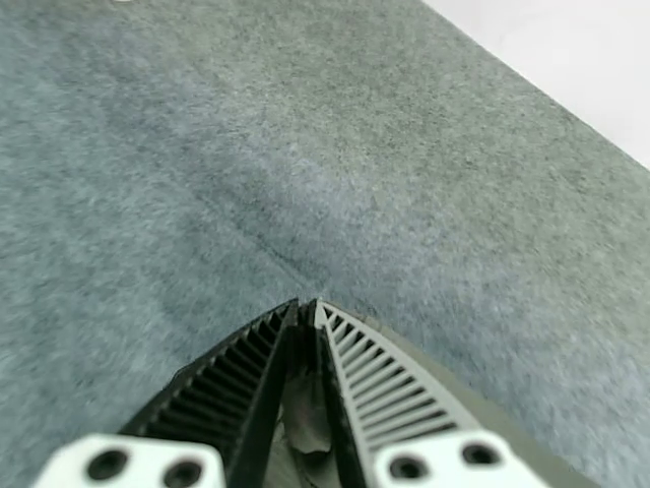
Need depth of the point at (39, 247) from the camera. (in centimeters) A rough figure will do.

Roughly 31 cm.

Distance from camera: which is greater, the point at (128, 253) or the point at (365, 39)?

The point at (365, 39) sits farther back.

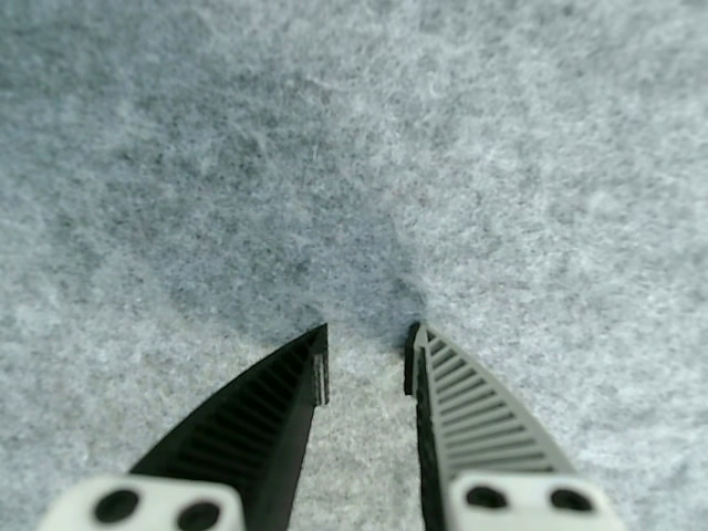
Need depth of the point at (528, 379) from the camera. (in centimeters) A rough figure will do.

Roughly 13 cm.

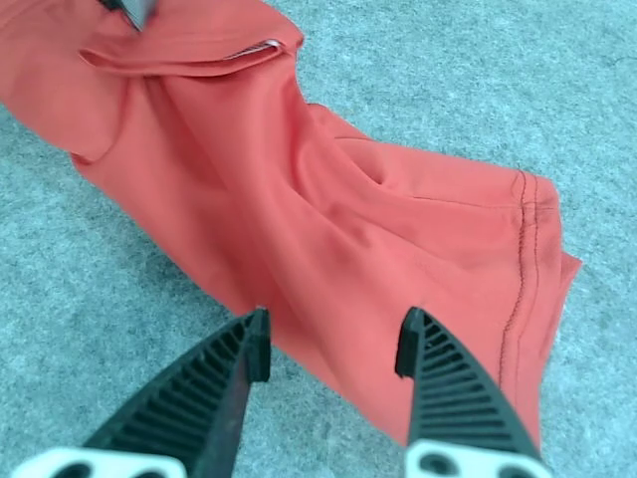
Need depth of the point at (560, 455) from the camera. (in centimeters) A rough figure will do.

Roughly 19 cm.

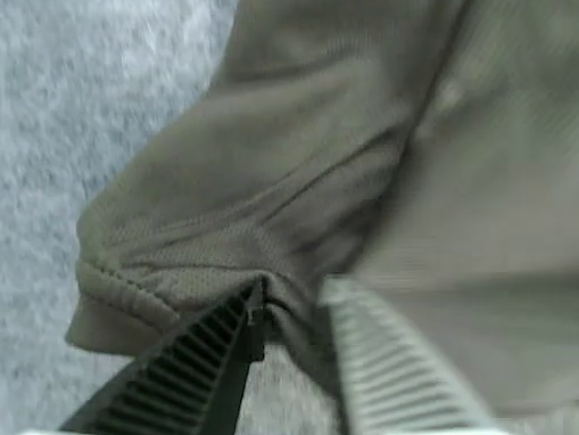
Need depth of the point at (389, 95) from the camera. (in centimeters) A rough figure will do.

Roughly 15 cm.

